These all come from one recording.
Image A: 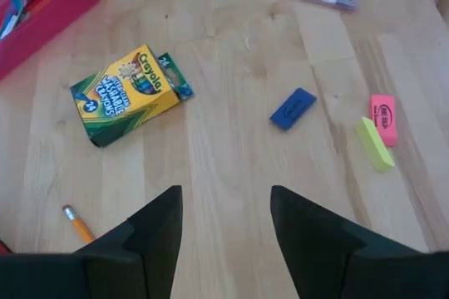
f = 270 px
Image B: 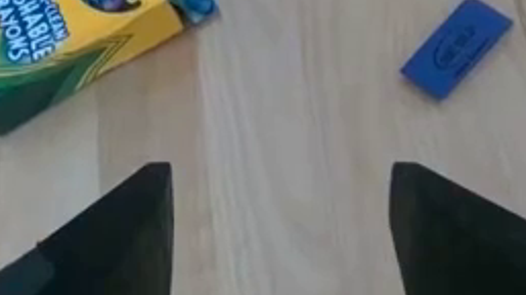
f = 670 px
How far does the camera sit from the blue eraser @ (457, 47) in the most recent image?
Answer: Around 26.6 centimetres
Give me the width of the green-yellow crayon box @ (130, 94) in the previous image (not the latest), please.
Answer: Around 7.2 centimetres
